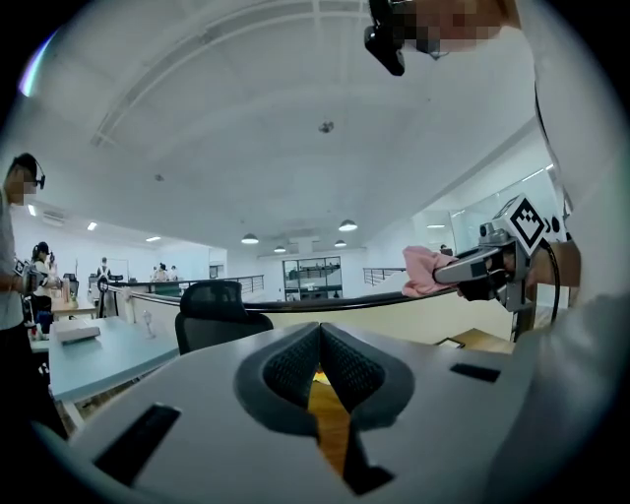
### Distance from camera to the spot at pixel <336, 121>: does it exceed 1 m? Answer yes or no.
Yes.

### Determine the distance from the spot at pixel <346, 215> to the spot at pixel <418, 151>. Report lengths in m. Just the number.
3.24

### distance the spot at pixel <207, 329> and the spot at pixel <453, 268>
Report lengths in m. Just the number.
0.87

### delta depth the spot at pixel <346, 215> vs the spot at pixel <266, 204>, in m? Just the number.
0.89

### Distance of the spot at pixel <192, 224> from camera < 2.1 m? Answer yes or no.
No.

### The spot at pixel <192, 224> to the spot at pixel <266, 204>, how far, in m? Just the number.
2.17

